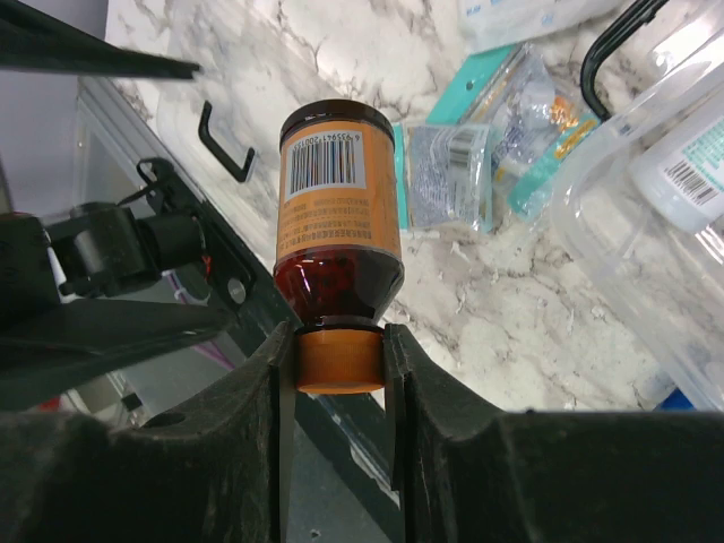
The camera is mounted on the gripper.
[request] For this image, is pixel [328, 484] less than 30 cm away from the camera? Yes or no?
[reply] No
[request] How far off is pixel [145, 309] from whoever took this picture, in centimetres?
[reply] Roughly 17.3 cm
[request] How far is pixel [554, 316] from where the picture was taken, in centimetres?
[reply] Roughly 29.0 cm
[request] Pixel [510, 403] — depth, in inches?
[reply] Roughly 13.0 in
